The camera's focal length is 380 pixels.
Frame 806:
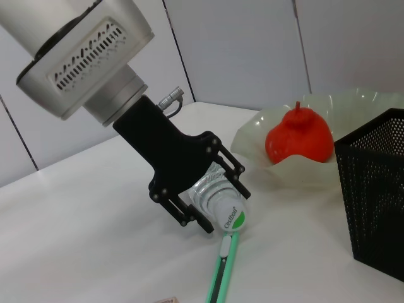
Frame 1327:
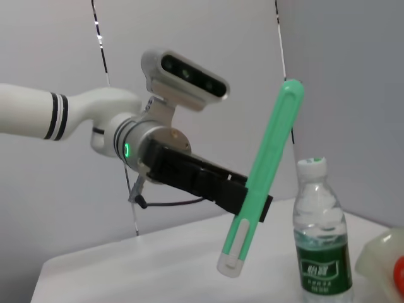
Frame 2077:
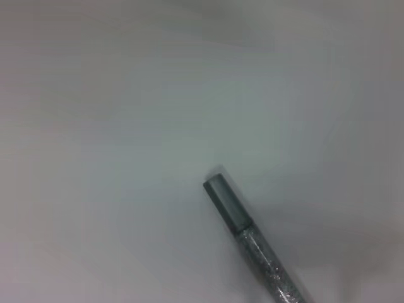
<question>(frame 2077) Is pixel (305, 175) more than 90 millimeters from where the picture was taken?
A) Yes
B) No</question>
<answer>A)</answer>
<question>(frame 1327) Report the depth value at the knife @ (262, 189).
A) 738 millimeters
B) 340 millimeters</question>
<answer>B)</answer>
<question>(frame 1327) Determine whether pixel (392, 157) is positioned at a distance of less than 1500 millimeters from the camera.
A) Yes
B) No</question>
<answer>A)</answer>
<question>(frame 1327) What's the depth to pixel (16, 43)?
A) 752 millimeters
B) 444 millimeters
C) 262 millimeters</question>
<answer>A)</answer>
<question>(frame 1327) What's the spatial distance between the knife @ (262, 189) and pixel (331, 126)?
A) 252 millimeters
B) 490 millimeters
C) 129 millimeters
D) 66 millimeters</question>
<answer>B)</answer>
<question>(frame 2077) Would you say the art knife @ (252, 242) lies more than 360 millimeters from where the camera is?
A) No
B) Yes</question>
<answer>A)</answer>
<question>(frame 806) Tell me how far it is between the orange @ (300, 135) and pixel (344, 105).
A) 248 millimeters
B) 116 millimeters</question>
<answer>B)</answer>
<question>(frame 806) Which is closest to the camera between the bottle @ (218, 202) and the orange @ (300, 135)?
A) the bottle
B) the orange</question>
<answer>A)</answer>
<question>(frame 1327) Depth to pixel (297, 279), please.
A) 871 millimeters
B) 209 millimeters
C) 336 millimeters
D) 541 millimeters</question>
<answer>D)</answer>
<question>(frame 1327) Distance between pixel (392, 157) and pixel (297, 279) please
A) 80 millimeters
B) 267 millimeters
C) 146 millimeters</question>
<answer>B)</answer>
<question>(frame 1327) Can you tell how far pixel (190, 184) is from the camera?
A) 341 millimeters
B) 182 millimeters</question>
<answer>A)</answer>
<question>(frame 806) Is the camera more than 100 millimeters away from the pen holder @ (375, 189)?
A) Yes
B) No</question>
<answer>A)</answer>
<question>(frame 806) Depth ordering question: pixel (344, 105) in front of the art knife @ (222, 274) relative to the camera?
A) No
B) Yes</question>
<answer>A)</answer>
